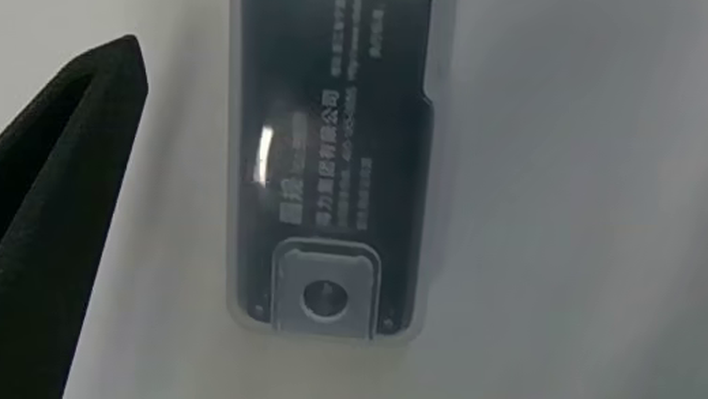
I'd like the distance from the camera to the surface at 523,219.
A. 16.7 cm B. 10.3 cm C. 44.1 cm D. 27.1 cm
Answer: A
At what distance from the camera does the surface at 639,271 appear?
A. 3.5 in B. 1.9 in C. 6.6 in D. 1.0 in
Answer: C
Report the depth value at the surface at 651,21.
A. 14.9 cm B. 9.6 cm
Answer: A
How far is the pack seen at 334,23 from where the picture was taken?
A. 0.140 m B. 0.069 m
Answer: A
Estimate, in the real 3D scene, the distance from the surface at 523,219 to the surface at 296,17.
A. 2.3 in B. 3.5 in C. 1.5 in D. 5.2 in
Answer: A
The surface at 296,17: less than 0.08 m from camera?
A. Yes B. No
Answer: B
